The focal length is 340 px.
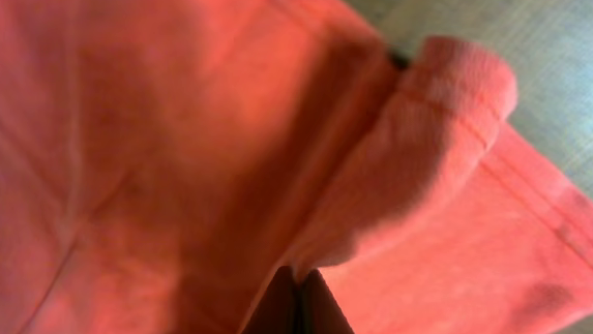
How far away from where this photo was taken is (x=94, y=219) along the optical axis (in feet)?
0.585

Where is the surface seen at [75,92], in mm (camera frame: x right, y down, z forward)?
(-103, -35, 154)

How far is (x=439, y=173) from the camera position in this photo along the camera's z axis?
118 millimetres

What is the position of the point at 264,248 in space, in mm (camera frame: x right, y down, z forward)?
(-15, 38, 156)

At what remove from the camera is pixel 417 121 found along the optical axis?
11.6 cm

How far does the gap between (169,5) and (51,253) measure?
0.163 meters

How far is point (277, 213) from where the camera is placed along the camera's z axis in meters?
0.148

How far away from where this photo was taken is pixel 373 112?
0.124 m

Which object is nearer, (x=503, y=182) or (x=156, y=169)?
(x=503, y=182)

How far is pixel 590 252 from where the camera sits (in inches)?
4.68

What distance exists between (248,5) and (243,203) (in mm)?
82

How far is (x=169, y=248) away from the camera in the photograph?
0.566ft

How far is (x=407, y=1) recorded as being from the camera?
0.367 feet

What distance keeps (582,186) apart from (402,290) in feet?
0.250

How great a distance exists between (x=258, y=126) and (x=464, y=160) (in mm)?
79

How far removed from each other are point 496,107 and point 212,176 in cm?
11.5

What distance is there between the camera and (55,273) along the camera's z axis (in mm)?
201

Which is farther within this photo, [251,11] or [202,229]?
[202,229]

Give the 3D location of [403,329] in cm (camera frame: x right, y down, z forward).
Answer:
(4.7, 7.2, 14.9)
